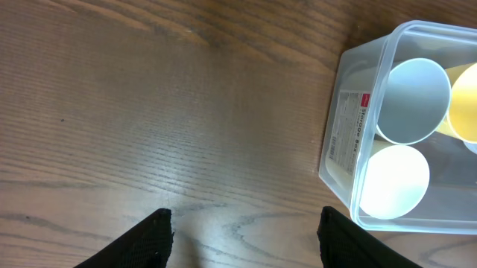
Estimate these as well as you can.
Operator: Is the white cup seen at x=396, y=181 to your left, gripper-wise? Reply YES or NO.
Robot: NO
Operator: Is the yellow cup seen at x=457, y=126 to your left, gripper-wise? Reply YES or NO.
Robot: NO
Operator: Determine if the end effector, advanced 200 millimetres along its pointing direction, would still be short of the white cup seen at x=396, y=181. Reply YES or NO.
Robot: NO
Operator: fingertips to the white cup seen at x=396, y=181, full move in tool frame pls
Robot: right: 149 millimetres, down: 69 millimetres, forward: 115 millimetres
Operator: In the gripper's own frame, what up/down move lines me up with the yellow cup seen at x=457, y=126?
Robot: down: 22 millimetres
